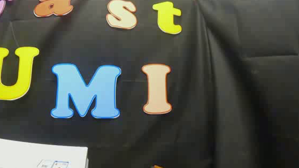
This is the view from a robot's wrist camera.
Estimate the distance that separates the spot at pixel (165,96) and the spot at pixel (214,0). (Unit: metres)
0.865 m.
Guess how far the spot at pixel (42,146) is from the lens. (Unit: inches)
19.2 in.
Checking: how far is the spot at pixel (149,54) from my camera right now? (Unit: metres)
0.944 m.
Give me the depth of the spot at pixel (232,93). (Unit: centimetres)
80.8 cm.
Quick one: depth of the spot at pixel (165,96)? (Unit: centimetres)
91.9 cm.
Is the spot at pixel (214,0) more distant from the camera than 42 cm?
Yes.
